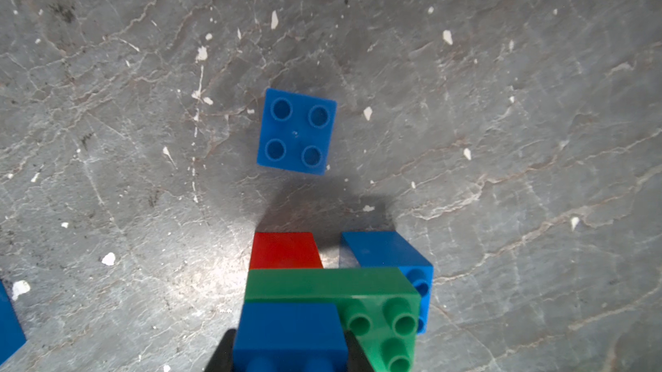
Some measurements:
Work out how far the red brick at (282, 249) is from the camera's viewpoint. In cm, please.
I'd estimate 13.0 centimetres.
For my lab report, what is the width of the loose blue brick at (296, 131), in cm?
Looks like 3.1 centimetres.
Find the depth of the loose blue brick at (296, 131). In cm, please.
About 12.2 centimetres from the camera.
